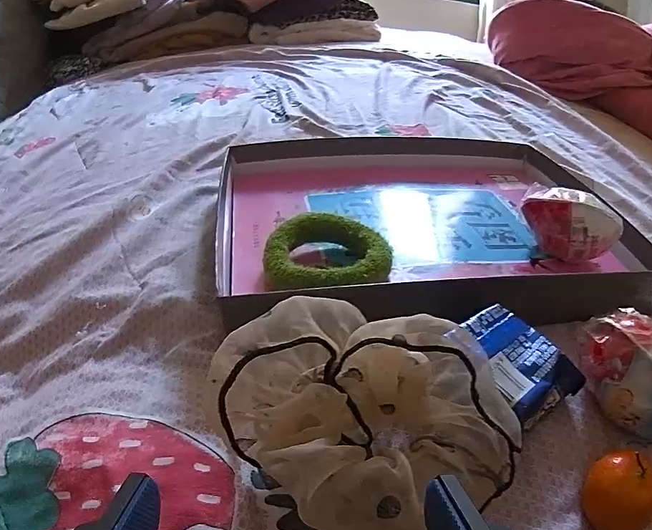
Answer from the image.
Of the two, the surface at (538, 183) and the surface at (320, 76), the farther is the surface at (320, 76).
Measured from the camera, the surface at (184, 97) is 617 mm away.
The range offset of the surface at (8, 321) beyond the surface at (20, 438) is 70 mm.
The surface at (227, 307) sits 205 mm from the camera.
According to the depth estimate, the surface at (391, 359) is 149 mm from the camera.
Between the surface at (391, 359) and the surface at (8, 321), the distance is 237 mm.
